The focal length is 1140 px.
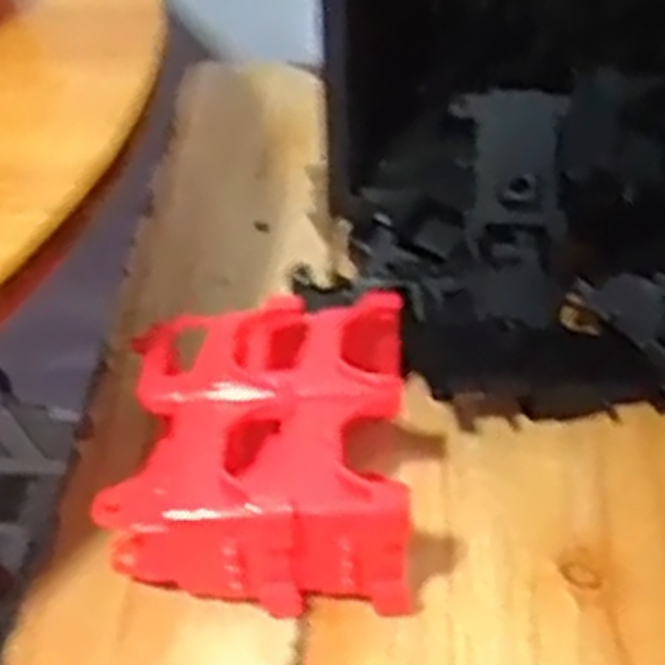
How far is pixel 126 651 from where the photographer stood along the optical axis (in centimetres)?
52.4

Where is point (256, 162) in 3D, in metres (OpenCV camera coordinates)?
(-0.055, -0.123, 0.831)

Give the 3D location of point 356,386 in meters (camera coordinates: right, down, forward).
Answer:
(0.012, 0.026, 0.541)

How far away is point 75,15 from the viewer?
631mm

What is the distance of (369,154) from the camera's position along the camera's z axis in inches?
30.02

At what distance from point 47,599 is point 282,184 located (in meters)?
0.365

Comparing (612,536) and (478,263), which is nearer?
(612,536)

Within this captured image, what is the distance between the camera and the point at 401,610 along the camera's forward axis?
0.524m

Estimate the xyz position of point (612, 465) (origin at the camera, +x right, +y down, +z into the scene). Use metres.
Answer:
(0.149, 0.071, 0.598)

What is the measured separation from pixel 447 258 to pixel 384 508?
0.777 ft

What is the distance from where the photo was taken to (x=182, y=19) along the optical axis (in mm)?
1073

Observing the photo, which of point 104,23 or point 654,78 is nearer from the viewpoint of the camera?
point 104,23

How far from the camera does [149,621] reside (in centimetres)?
53.5

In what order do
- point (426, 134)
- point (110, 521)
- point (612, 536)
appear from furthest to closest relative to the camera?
point (426, 134), point (612, 536), point (110, 521)

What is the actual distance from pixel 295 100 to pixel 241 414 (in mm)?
417

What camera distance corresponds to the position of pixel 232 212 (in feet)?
2.557

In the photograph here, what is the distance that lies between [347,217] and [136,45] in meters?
0.218

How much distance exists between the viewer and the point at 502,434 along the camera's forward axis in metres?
0.619

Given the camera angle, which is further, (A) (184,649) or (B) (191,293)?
(B) (191,293)

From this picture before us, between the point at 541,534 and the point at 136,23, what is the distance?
0.339 metres

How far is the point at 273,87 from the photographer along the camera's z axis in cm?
91.0

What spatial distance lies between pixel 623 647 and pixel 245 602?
0.178 m

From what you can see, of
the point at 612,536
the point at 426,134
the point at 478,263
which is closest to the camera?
the point at 612,536
